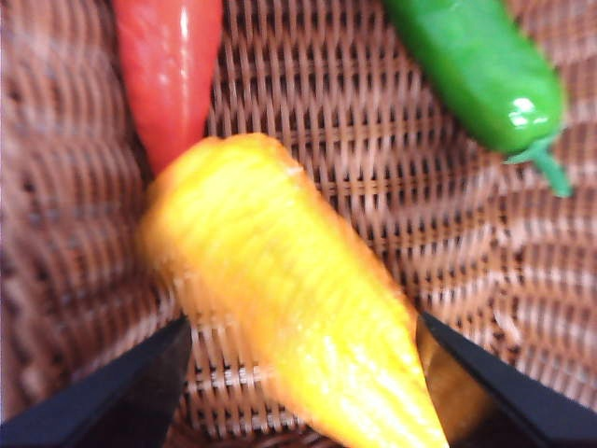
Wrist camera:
Which of these two is further from the camera: the corn at (290, 299), the green pepper at (480, 76)? Reply in plain English.
The green pepper is further.
what is distance of the spot at (102, 431) to the camera
Reply in plain English.
Somewhere near 0.079 m.
I wonder if the spot at (460, 315) is further away from the camera than the basket at (76, 187).
yes
How distant is the spot at (511, 261) from the green pepper at (480, 76)? Reply in plain English.
I get 0.077 m.
Which object lies further away from the lens, the spot at (259, 216) or the spot at (520, 131)? Reply in plain English.
That's the spot at (520, 131).
Depth check: which is nearer the camera, the spot at (511, 261) or the spot at (312, 270)? Reply in plain English.
The spot at (312, 270).
What is the depth value of the spot at (179, 201)? Reply in plain English.
The camera is 0.118 m from the spot at (179, 201).
Give the 3D distance separating the corn at (290, 299) and the basket at (76, 187). Reply in plain English.
About 0.064 m.
